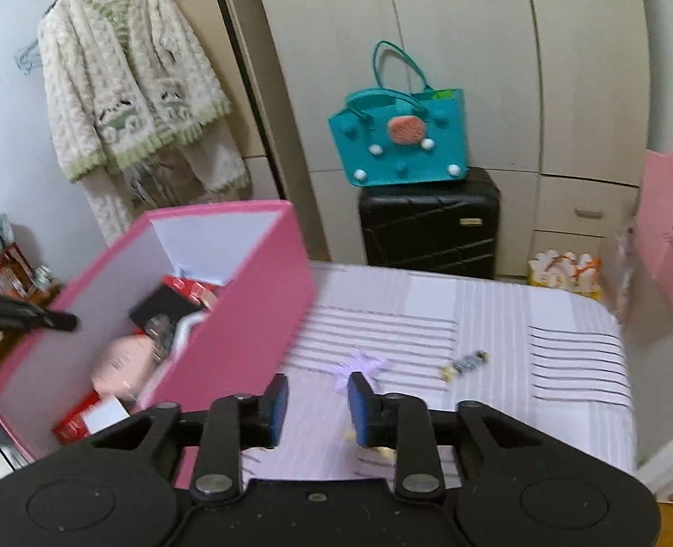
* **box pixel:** (x=237, y=326)
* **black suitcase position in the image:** (x=429, y=225)
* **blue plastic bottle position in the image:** Not in this picture.
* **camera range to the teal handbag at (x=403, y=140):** 730 millimetres.
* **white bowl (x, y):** No white bowl in view.
